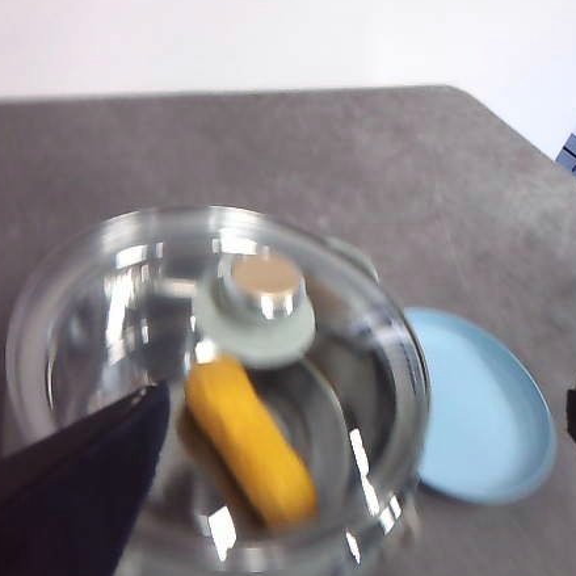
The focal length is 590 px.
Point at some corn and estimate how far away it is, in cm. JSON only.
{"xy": [226, 407], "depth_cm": 37.5}
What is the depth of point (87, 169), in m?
0.633
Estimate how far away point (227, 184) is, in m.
0.699
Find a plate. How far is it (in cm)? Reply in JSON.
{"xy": [491, 440], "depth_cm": 54.2}
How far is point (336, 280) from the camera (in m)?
0.445
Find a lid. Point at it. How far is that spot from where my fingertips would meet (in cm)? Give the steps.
Where the fingertips would meet: pixel (371, 396), depth ≈ 13.3 cm
Lid: pixel (159, 291), depth ≈ 40.2 cm
Forward = object depth - fingertip depth = 40.2 - 13.3 = 26.9 cm
Right of the fingertips ≈ -14.3 cm
Down from the fingertips ≈ -1.6 cm
Total distance = √(forward² + right² + down²) = √(26.9² + (-14.3)² + (-1.6)²) = 30.5 cm
